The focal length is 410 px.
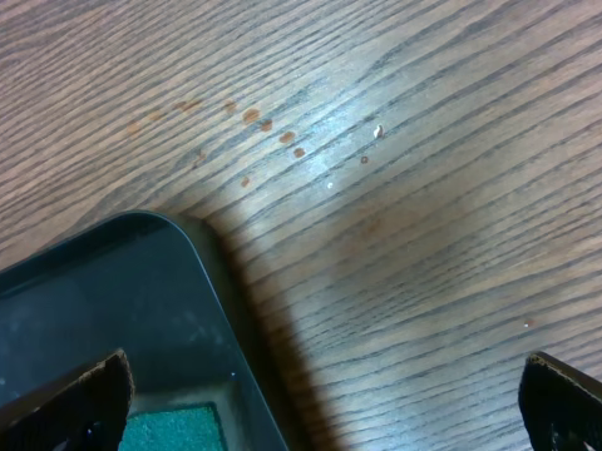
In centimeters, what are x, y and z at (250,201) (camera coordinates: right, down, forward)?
(-2.4, -1.2, 20.1)

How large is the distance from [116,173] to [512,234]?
0.195m

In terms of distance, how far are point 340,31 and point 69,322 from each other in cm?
20.2

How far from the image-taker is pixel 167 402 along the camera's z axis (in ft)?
0.655

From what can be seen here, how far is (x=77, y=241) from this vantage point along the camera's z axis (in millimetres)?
178

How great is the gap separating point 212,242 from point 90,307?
0.264ft

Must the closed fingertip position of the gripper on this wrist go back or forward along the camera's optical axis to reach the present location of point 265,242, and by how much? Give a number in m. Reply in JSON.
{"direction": "forward", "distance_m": 0.107}

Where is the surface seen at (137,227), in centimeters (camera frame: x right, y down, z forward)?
(-7.7, 0.1, 19.7)

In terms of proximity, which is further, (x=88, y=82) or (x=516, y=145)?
(x=88, y=82)

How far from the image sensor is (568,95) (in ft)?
0.562

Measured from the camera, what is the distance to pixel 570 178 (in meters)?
0.175

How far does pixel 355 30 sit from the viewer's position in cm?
18.2

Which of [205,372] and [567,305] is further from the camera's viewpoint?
[205,372]

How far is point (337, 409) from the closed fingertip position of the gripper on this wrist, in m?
0.128

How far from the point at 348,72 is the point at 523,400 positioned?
149mm

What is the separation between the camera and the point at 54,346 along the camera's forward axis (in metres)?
0.225

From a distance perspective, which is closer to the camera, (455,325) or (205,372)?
(455,325)

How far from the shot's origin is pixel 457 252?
0.188 metres

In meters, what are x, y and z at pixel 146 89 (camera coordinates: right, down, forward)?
(-0.075, -0.066, 0.202)

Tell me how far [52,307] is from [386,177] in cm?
18.7

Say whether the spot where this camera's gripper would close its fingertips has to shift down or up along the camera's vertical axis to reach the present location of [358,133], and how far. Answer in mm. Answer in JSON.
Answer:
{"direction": "up", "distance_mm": 77}

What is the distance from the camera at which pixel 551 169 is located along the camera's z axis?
0.578 ft

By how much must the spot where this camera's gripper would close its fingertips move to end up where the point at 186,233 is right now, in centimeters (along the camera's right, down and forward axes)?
(-5.0, -3.1, 6.8)

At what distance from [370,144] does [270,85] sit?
5.5cm

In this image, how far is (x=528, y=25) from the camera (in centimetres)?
17.0
